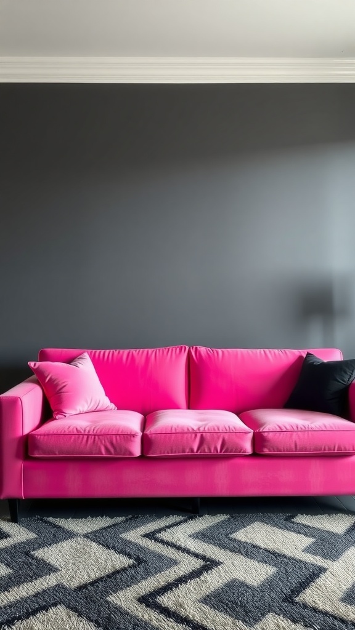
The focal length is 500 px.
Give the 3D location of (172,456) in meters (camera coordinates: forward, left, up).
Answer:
(2.48, 0.02, -0.70)

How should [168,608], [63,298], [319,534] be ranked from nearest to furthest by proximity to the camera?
[168,608] → [319,534] → [63,298]

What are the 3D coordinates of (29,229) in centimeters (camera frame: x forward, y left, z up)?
(368, 109, 63)

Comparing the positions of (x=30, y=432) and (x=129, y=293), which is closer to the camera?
(x=30, y=432)

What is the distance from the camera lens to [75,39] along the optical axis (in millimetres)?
3473

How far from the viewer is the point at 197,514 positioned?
8.39 feet

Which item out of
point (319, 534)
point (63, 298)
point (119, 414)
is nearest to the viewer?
point (319, 534)

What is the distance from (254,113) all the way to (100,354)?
84.5 inches

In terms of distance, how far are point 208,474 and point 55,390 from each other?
0.98 m

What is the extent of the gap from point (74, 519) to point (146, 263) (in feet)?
6.16

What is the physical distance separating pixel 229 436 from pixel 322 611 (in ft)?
3.07

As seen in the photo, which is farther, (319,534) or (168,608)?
(319,534)

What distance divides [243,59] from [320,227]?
1.37 m

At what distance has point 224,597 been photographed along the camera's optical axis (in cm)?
174

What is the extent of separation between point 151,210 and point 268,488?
84.7 inches

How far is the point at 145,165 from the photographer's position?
12.2 ft

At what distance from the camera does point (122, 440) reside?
246 centimetres

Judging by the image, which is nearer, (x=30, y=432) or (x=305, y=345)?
(x=30, y=432)

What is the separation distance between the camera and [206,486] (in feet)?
8.20

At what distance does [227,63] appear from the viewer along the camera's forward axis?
12.2 ft

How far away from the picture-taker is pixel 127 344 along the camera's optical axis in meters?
3.66

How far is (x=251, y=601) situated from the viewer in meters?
1.71

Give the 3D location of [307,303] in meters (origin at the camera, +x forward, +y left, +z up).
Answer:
(3.70, -0.97, 0.08)
